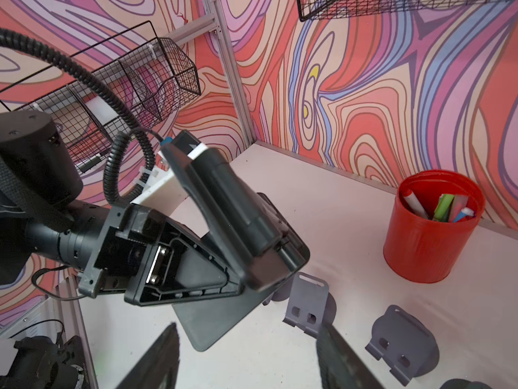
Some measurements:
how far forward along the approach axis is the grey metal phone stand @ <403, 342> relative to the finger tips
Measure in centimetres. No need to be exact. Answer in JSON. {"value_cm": 14}
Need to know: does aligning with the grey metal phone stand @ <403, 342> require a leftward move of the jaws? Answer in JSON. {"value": false}
